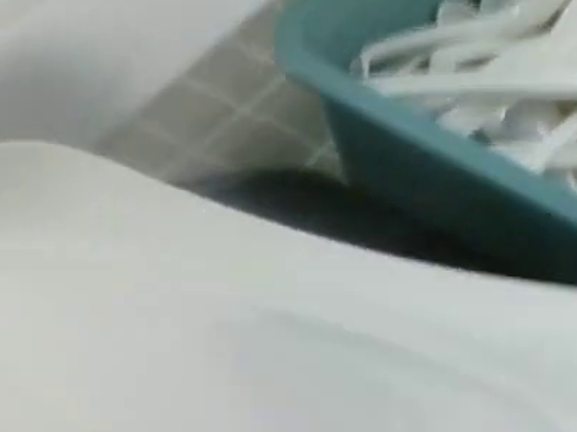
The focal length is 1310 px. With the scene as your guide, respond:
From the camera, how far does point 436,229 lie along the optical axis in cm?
57.9

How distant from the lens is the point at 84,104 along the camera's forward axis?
1.965 ft

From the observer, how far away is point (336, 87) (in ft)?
1.77

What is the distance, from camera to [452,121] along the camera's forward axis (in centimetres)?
58.9

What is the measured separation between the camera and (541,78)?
59.0cm

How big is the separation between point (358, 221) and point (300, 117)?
0.08 meters

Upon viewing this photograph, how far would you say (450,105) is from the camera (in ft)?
1.95

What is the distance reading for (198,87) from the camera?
661 millimetres

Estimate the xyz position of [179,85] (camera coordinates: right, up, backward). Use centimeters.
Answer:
(-5.3, 6.5, -66.0)

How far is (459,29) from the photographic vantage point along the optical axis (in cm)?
62.7

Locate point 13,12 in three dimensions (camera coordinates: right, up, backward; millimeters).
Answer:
(-100, 76, -506)

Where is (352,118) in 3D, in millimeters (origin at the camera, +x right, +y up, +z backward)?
(27, 41, -550)

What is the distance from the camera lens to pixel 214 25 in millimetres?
665
